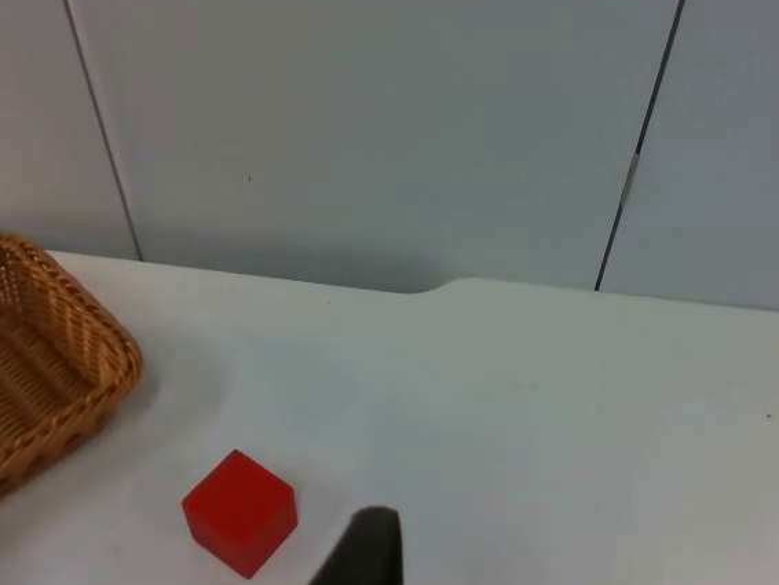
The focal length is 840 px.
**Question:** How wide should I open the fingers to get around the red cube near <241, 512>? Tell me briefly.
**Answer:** 0.064 m or so.

